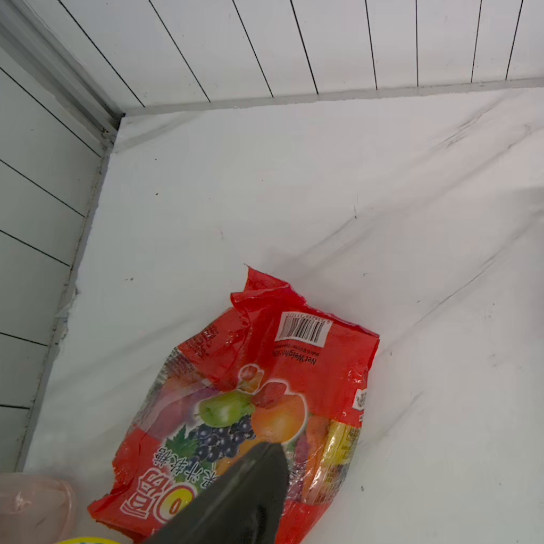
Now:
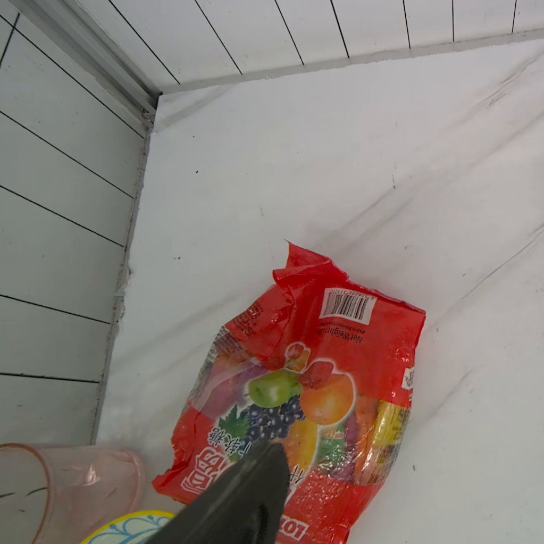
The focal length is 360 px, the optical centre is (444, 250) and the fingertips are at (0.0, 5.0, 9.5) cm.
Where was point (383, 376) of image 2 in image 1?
[335, 397]
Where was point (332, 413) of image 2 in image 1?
[282, 432]
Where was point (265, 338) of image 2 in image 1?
[219, 359]
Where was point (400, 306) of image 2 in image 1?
[354, 329]
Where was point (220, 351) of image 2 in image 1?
[171, 372]
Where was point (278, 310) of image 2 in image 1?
[233, 332]
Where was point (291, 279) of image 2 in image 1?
[249, 302]
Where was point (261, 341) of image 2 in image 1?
[214, 362]
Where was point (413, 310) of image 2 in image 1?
[368, 333]
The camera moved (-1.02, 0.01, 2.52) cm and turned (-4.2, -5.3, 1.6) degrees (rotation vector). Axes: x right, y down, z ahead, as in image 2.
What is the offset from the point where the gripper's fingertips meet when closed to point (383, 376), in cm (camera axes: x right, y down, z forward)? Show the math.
In image 1: (335, 397)
Lens distortion: small
Without the rotation = (335, 397) rotated by (4.2, 5.3, -1.6) degrees = (376, 367)
Shift in y = 367 - 376 = -9 px, too small to triangulate
Depth: about 24.7 cm
Right of the camera: about -4.2 cm
Down from the camera: about 8.1 cm
Offset = (right, down, depth) - fingertips = (-4.2, 8.1, 24.7) - (0.0, 5.0, 9.5) = (-4.2, 3.1, 15.2) cm
Would closing now pinch that exact spot? no
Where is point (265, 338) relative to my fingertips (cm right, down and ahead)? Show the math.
In image 1: (219, 359)
Lens distortion: small
Without the rotation = (219, 359) rotated by (4.2, 5.3, -1.6) degrees = (269, 331)
Shift in y = 331 - 338 = -7 px, too small to triangulate
Depth: about 25.9 cm
Right of the camera: about -13.0 cm
Down from the camera: about 5.9 cm
Offset = (right, down, depth) - fingertips = (-13.0, 5.9, 25.9) - (0.0, 5.0, 9.5) = (-13.0, 0.9, 16.4) cm
Would closing now pinch that exact spot? no
